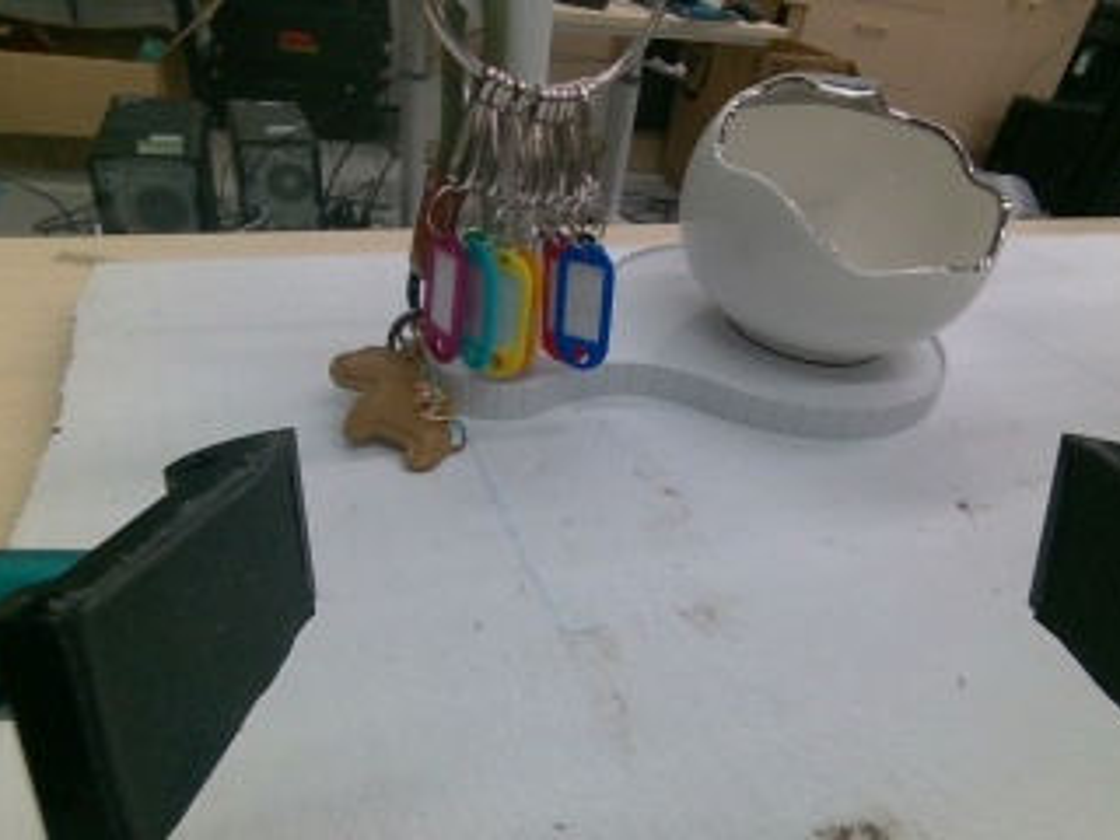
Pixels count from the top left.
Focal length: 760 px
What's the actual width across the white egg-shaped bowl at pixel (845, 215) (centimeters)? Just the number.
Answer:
12.5
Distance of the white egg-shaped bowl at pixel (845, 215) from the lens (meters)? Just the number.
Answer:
0.378
